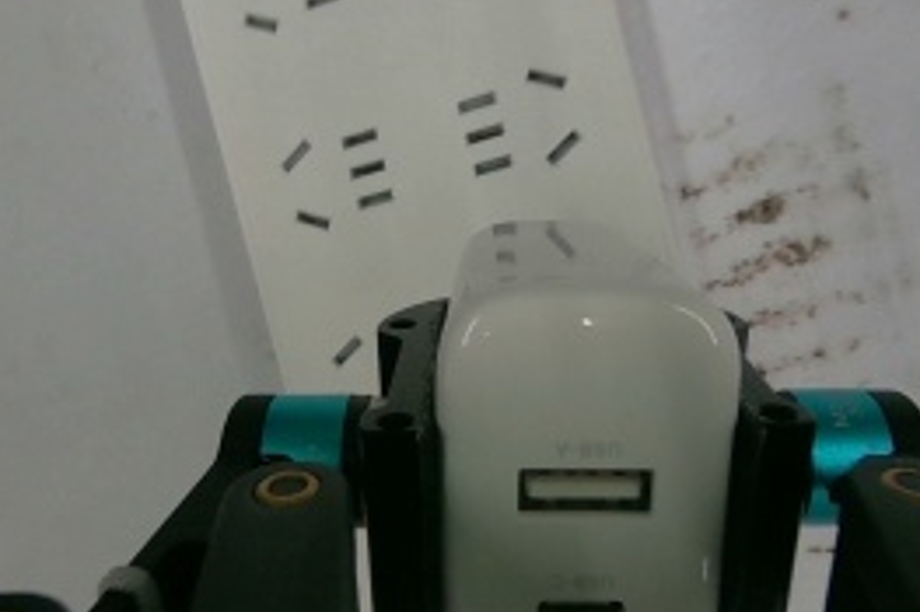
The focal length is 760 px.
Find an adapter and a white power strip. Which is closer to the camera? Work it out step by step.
Adapter: at (585, 379), depth ≈ 7.7 cm
White power strip: at (407, 22), depth ≈ 15.1 cm
Compare the depths: 7.7 < 15.1
Closer to the camera: adapter
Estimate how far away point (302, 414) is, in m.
0.088
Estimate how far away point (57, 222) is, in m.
0.203
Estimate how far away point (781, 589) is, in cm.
8.3
